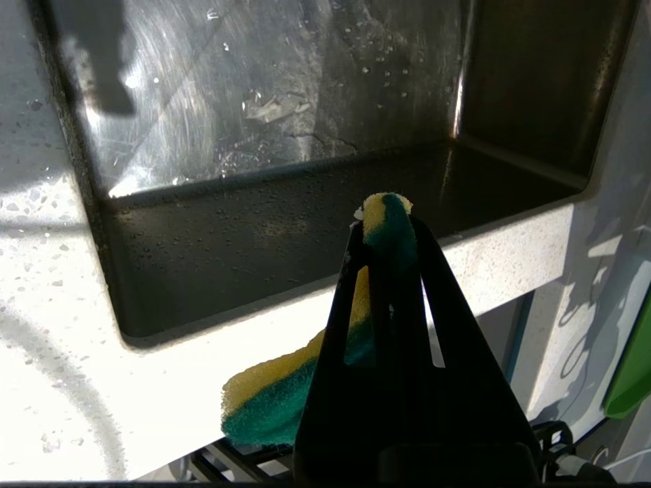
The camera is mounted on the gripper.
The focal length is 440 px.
What's the depth to point (176,451)? A rough figure will do. Answer in a sentence.
=> The depth of point (176,451) is 12 in.
What's the distance from my viewpoint to point (187,442)? A rough figure will do. Answer in a sentence.
=> Point (187,442) is at a depth of 12 in.
which one closer to camera, point (518,339) or point (445,188)? Answer in a sentence.
=> Looking at point (518,339) and point (445,188), the camera sits closer to point (445,188).
Point (403,163) is how far from the camera? A rough figure will do. Answer in a sentence.
=> The estimated depth of point (403,163) from the camera is 22 in.
Say the depth of point (2,443). A rough figure will do. Answer in a sentence.
=> The camera sees point (2,443) at a depth of 10 in.
For this image, determine the depth of point (163,427). A rough figure will do. Answer in a sentence.
=> By my estimate, point (163,427) is 12 in from the camera.
How far is it from point (403,163) over to point (445,188)? A rough figure will do. Answer in a sentence.
=> The actual distance between point (403,163) and point (445,188) is close to 3 in.
